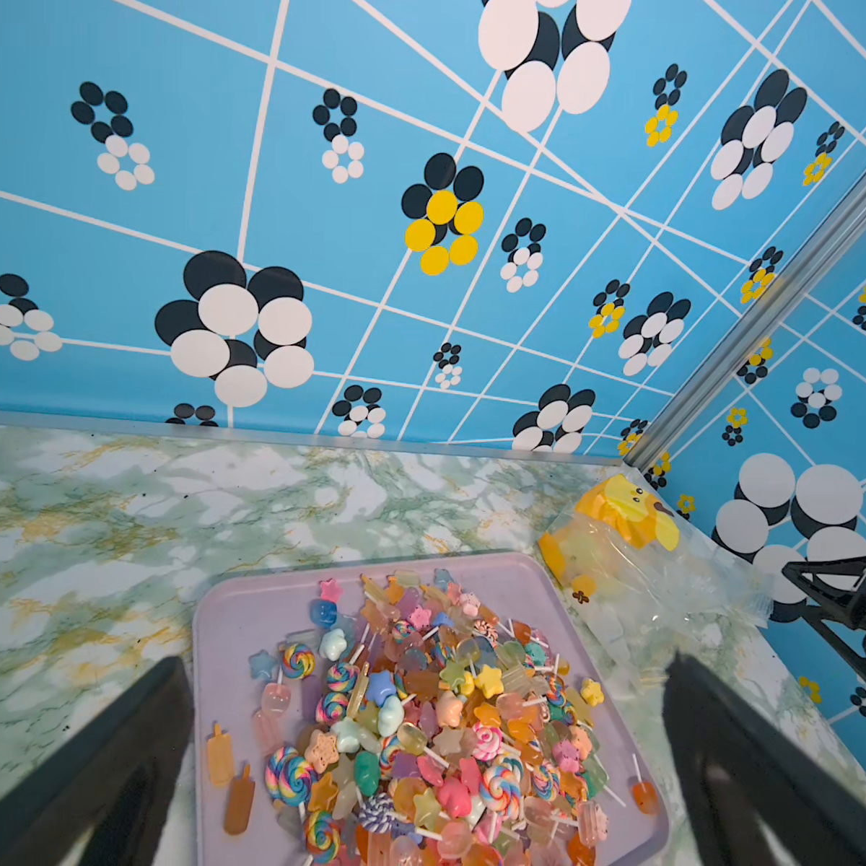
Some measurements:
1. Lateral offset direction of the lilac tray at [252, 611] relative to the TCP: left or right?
Left!
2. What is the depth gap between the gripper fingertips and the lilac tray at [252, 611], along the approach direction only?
Around 23.4 cm to go.
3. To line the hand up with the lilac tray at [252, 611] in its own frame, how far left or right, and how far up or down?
You'd move 14.1 cm left and 24.6 cm down.
